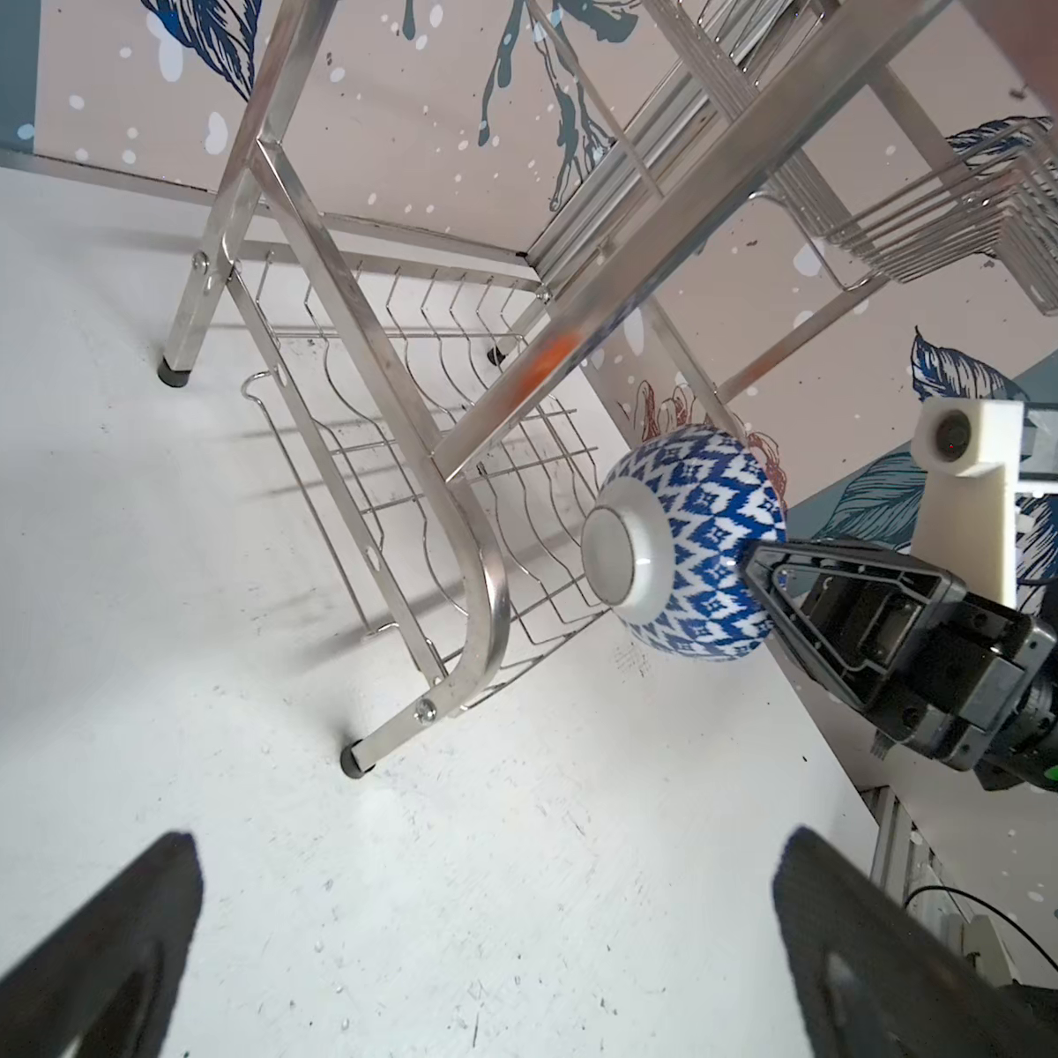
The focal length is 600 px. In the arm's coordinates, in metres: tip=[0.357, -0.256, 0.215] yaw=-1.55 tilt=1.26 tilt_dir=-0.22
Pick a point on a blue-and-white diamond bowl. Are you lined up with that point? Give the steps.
Blue-and-white diamond bowl: at (694, 539)
Going straight down, the gripper lands at: (150, 981)
Offset right in the image: about 0.136 m
Offset up in the image: about 0.140 m
Image right, in the arm's axes = (cos(yaw), sin(yaw)) = (cos(-1.55), sin(-1.55)) = (0.021, -1.000)
Image up, in the arm's axes = (-sin(yaw), cos(yaw)) = (1.000, 0.021)
Move = offset right * image right + offset up * image up = 0.136 * (0.021, -1.000) + 0.140 * (1.000, 0.021) = (0.143, -0.133) m
Goal = tip + move = (0.357, -0.256) + (0.143, -0.133) = (0.500, -0.389) m
Length of the move = sqrt(0.143^2 + (-0.133)^2) = 0.195 m
Lined up (within 0.02 m)? 0.195 >= 0.02, so no
